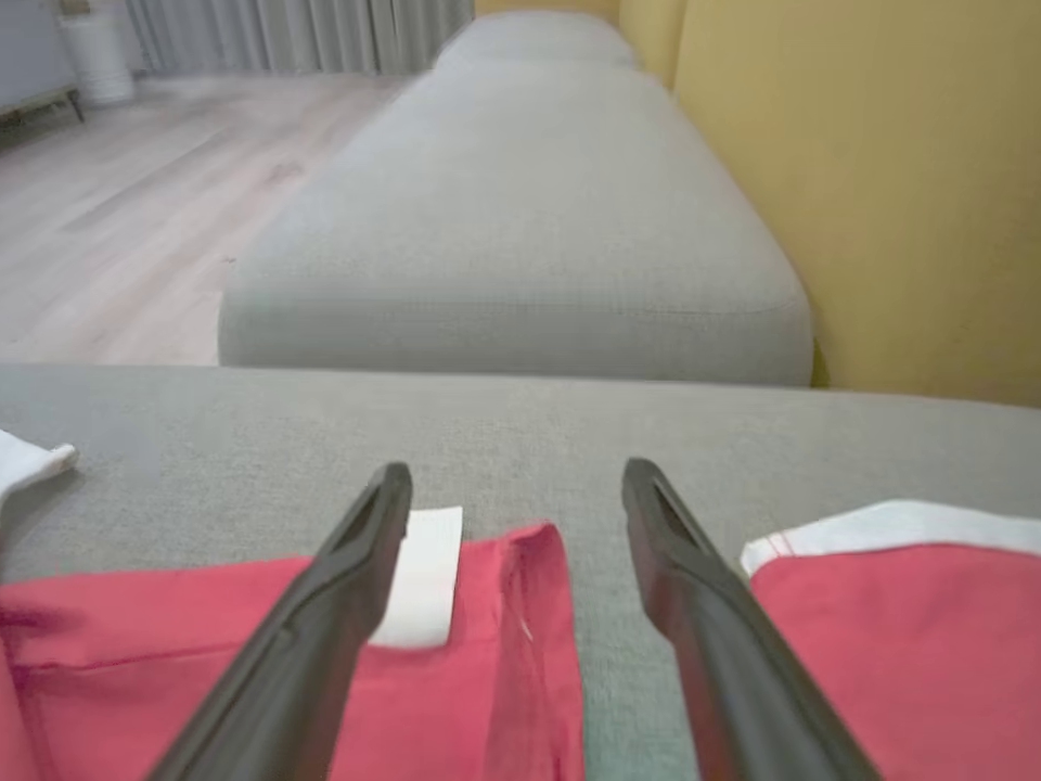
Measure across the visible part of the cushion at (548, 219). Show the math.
Actual size ≈ 49.1 cm
Endpoints: (283, 210), (764, 227)
Apparent size = √((764 - 283)² + (227 - 210)²) = 481 px
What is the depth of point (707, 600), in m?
0.07
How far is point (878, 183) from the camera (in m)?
0.44
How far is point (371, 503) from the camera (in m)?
0.10
